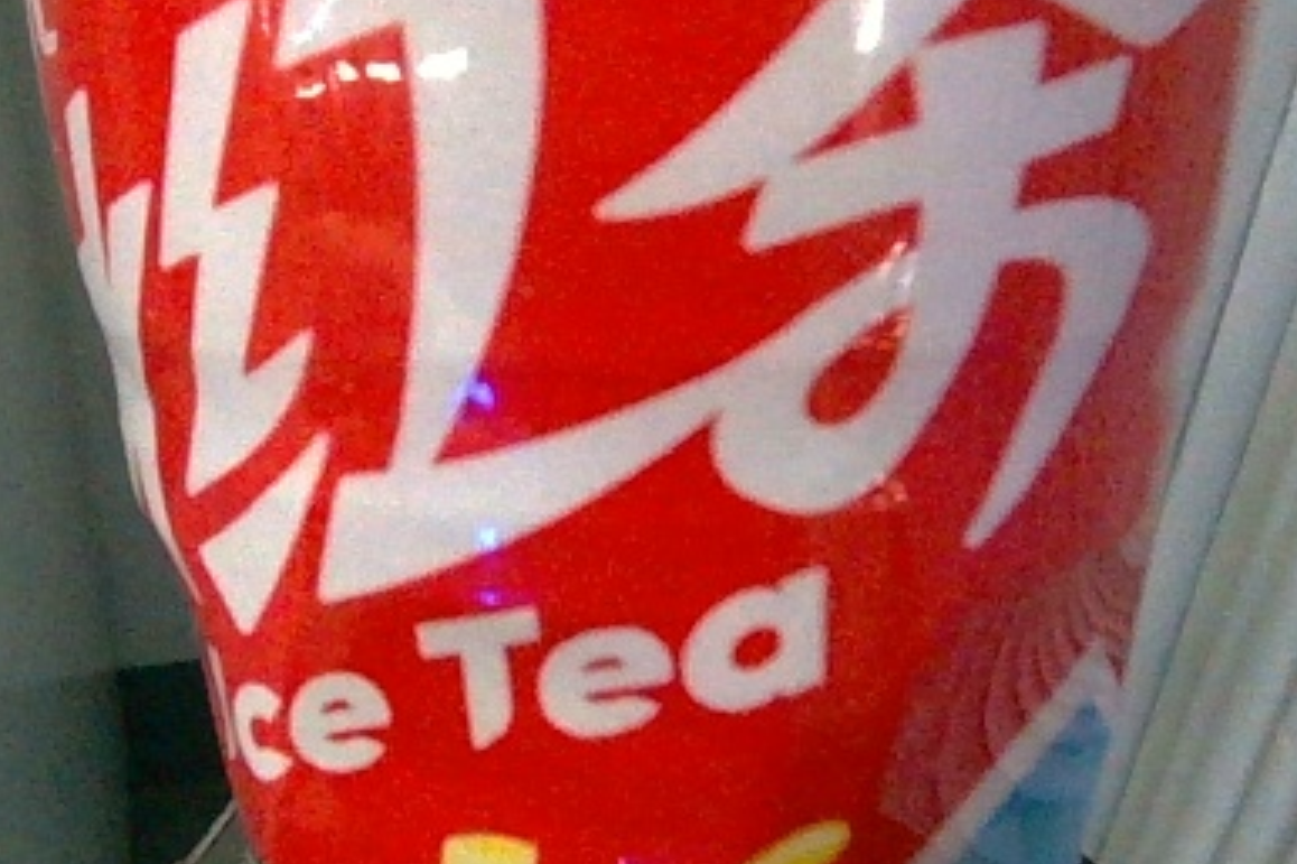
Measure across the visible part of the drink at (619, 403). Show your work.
Physical size ~ 5.2 cm
Edge pixels: (122, 403), (1167, 403)
Apparent size = 1167 - 122 = 1045 px
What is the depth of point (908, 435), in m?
0.06
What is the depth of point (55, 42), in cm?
6.9
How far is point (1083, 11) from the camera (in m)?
0.06
